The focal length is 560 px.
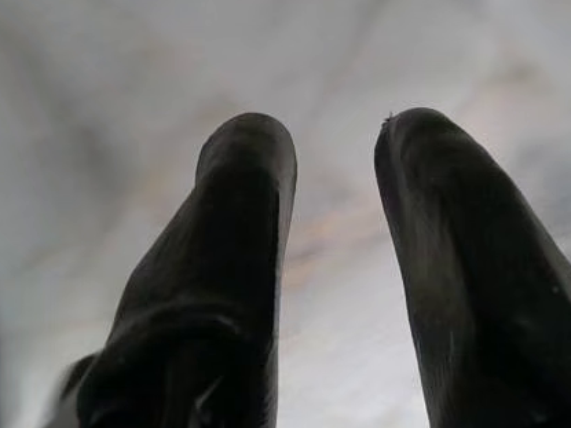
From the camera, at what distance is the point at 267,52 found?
597 mm

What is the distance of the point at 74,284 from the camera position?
0.607m

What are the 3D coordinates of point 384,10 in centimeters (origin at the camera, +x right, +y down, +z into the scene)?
(10.8, -22.5, 59.5)

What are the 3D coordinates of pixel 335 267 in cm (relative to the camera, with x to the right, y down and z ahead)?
(5.4, 5.9, 60.8)

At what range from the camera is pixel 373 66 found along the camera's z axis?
0.596m

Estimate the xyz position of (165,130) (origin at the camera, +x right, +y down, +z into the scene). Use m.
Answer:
(-0.130, -0.091, 0.600)

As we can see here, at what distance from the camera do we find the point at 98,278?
60.7cm

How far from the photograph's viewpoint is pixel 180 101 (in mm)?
599

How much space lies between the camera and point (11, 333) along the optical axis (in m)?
0.607

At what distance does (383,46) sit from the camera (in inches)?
23.46

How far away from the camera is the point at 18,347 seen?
1.994 feet

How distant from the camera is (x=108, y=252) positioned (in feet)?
1.989
